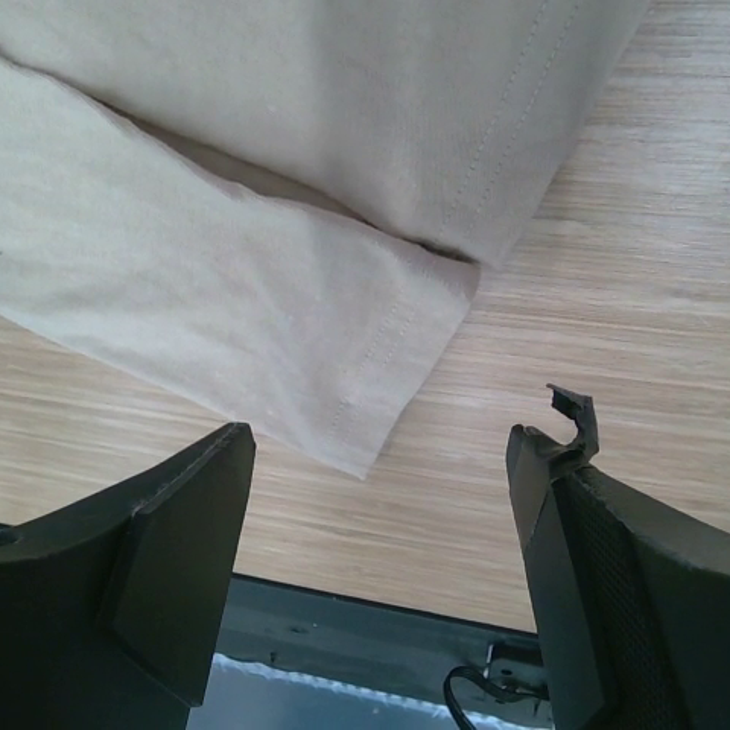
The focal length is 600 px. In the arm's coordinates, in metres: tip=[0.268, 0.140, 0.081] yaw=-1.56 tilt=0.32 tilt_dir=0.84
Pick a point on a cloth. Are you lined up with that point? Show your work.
Cloth: pixel (297, 320)
Going straight down, the gripper lands at: (426, 302)
Gap right in the image ≈ -0.047 m
Gap up in the image ≈ -0.015 m
Image right, in the arm's axes = (cos(yaw), sin(yaw)) = (cos(-1.56), sin(-1.56)) = (0.011, -1.000)
Image up, in the arm's axes = (-sin(yaw), cos(yaw)) = (1.000, 0.011)
Move = gap right × image right + gap up × image up = -0.047 × (0.011, -1.000) + (-0.015) × (1.000, 0.011) = (-0.016, 0.047) m
Target = tip + move = (0.268, 0.140) + (-0.016, 0.047) = (0.252, 0.187) m
Length of the move = √((-0.016)² + 0.047²) = 0.050 m
Lined up (within 0.02 m)? 0.050 ≥ 0.02, so no
